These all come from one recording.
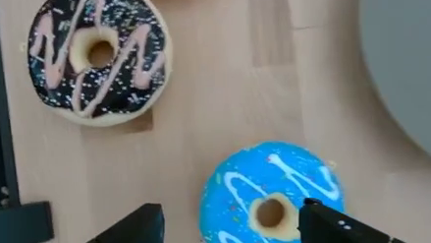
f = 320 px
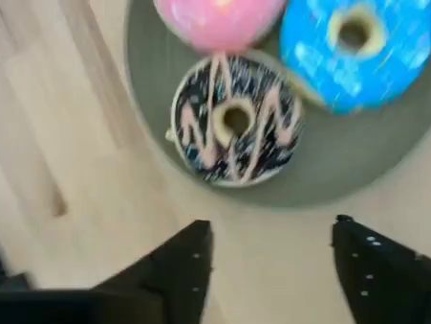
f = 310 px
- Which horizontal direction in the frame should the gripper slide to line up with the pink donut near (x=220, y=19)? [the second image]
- left
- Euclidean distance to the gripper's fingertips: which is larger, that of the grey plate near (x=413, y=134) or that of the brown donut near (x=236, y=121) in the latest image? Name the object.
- the grey plate
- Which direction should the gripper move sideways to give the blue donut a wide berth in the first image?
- left
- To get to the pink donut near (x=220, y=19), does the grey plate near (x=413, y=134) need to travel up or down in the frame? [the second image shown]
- up
